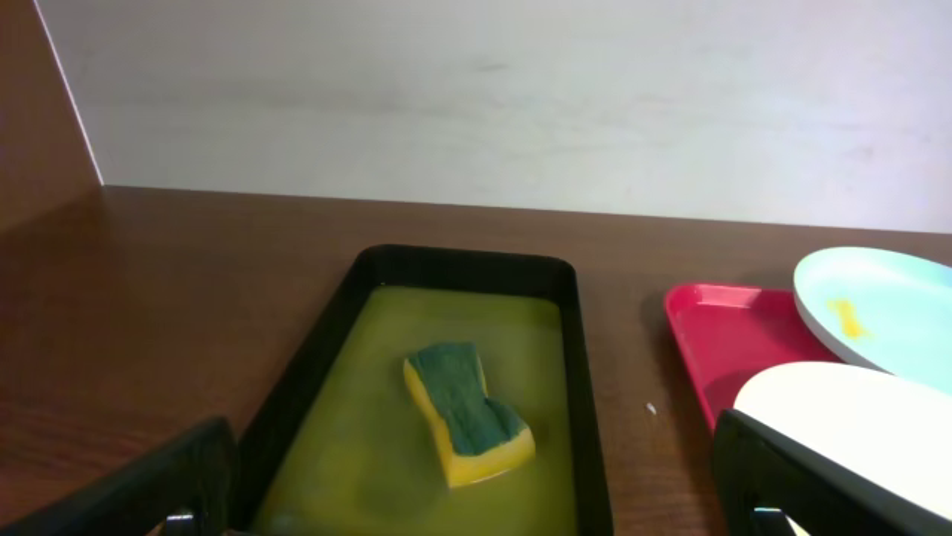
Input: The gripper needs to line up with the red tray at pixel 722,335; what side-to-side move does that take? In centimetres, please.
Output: Approximately 20.6 cm to the right.
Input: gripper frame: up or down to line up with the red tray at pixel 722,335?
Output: In gripper coordinates, the vertical direction toward the red tray at pixel 722,335 is down.
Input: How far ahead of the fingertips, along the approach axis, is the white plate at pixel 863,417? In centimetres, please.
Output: About 17.9 cm.
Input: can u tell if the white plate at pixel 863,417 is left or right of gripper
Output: Hmm, right.
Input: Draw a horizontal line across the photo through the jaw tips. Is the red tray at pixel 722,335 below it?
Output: No.
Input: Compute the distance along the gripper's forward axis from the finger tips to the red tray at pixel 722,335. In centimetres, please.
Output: 26.9 cm from the fingertips.
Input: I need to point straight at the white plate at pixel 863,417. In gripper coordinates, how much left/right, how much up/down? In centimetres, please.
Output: It's 26.4 cm to the right and 16.2 cm down in the gripper's frame.
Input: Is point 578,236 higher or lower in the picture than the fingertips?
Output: Point 578,236 is higher in the picture.
